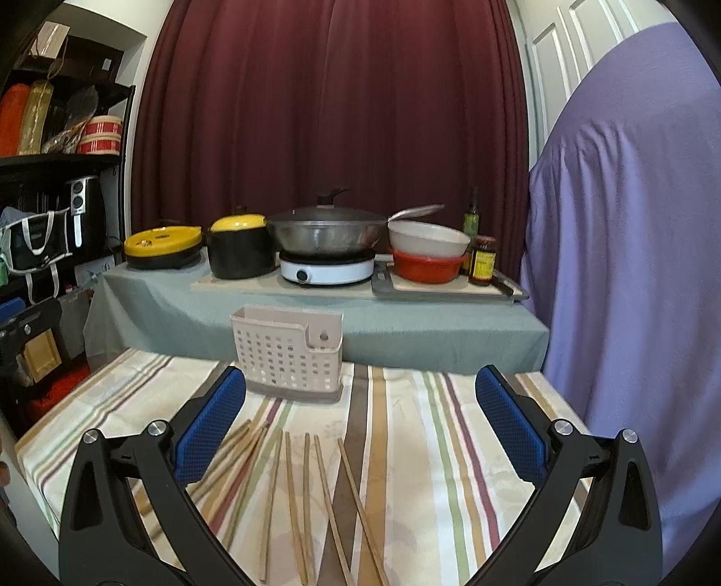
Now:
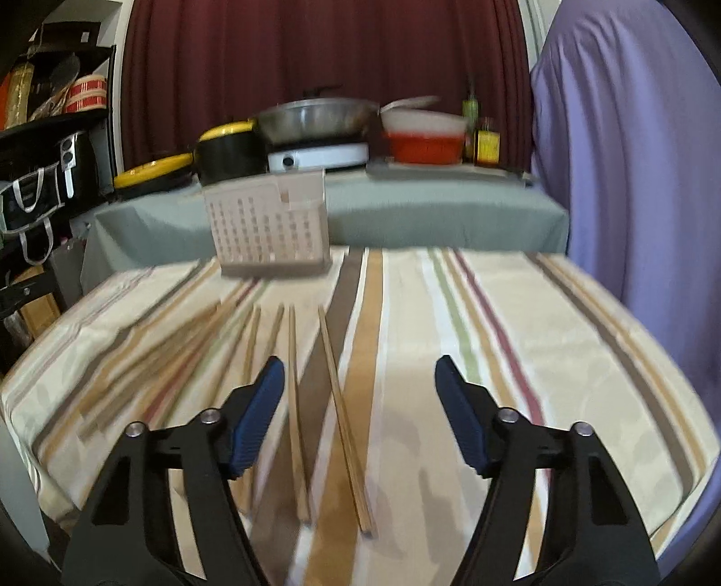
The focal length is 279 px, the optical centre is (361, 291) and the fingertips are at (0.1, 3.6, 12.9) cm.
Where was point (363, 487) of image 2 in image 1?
[383, 569]
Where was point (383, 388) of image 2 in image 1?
[392, 507]
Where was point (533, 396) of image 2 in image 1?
[492, 512]
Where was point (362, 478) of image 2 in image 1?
[382, 564]
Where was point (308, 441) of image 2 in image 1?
[346, 543]
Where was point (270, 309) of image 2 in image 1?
[297, 435]
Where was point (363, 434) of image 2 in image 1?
[381, 539]
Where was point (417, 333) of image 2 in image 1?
[414, 464]
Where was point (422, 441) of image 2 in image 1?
[417, 542]
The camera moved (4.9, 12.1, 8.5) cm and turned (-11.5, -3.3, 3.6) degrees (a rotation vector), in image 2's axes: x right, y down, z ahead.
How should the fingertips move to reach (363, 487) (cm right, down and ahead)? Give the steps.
In image 1: (383, 569)
Lens distortion: too large to triangulate
Depth ≈ 13.8 cm
Right of the camera ≈ 0.1 cm
Down from the camera ≈ 11.9 cm
From the fingertips = (right, down, depth) - fingertips = (0.1, 11.9, 13.8) - (0.1, 3.6, 12.9) = (0.0, 8.3, 0.9) cm
Between the fingers? no
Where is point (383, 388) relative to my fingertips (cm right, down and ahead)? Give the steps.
In image 1: (392, 507)
Lens distortion: too large to triangulate
Depth ≈ 21.1 cm
Right of the camera ≈ 1.8 cm
Down from the camera ≈ 7.7 cm
From the fingertips = (right, down, depth) - fingertips = (1.8, 7.7, 21.1) - (0.1, 3.6, 12.9) = (1.7, 4.1, 8.2) cm
Between the fingers? no
